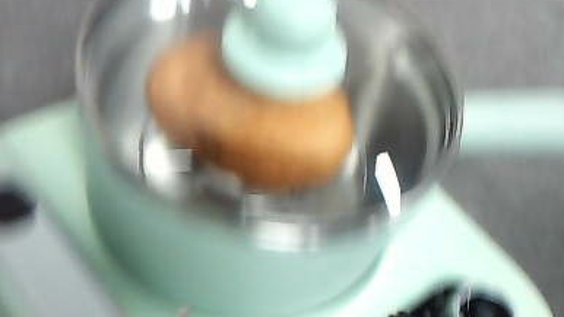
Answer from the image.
How deep is the potato located at [253, 126] relative to the fingertips, in the gripper's pointing direction in centimetres?

15 centimeters

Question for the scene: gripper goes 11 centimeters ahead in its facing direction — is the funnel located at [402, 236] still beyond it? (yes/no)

not in view

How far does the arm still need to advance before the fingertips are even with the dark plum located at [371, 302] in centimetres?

not in the image

